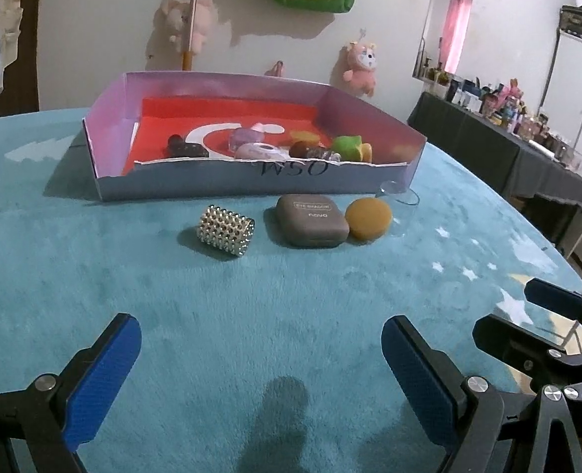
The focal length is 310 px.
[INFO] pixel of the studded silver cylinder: [226, 230]
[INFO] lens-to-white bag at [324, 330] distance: not in this picture
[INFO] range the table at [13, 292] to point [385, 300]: 23.1 cm
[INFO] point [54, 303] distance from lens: 12.8 cm
